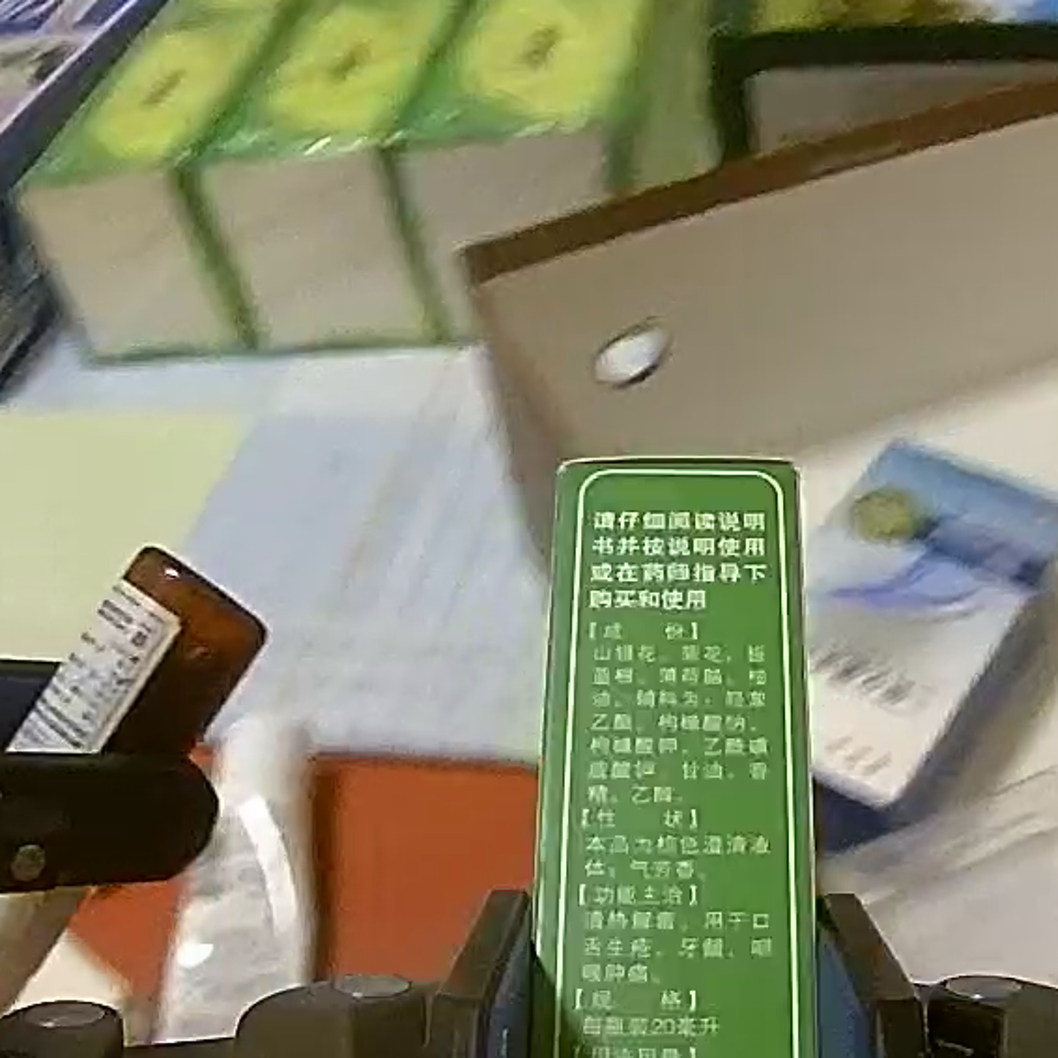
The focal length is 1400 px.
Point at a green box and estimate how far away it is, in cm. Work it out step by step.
Location: (670, 1008)
Opposite edges: (535, 886), (814, 886)
Size in the image = 814 - 535 = 279 px
Real size ≈ 2.6 cm
Depth = focal length · real size / size in the image = 1400 · 2.6 / 279 = 13.0 cm
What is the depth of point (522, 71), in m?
0.499
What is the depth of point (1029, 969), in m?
0.336
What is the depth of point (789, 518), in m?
0.148
